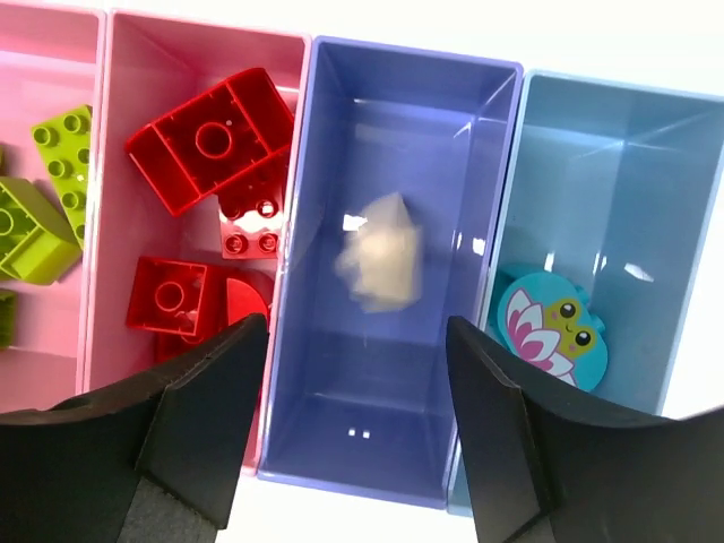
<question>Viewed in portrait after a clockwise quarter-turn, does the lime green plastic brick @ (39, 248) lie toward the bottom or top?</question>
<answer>top</answer>
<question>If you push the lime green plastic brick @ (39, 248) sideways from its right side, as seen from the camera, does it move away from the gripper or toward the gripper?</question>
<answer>away from the gripper</answer>
